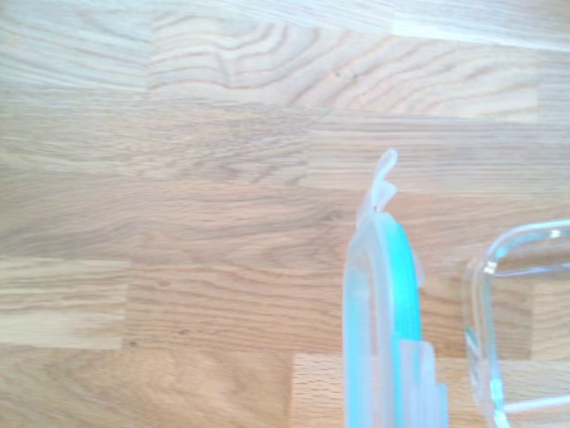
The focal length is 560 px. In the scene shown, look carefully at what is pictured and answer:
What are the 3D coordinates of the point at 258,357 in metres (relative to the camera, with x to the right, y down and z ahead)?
(-0.015, 0.085, 0.331)

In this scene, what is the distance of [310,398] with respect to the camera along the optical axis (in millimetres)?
333

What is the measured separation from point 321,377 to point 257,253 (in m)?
0.083

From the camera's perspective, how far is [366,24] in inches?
14.07

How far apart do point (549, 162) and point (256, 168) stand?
0.627 ft

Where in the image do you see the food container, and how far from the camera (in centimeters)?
[529,324], 35.3 centimeters

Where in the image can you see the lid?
[384, 331]

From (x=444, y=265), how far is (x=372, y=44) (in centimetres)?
14.8

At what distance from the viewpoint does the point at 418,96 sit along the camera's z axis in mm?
358

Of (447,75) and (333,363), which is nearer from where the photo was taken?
(333,363)

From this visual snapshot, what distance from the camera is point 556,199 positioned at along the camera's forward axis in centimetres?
36.3

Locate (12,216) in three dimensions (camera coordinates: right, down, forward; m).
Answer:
(-0.155, 0.001, 0.321)

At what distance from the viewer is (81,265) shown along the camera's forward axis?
1.061ft

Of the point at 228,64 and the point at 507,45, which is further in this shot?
the point at 507,45

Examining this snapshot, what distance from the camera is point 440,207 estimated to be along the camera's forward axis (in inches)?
13.89

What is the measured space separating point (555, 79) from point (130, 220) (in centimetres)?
28.8

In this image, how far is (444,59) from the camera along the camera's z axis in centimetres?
36.2

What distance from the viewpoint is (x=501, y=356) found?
34.8cm
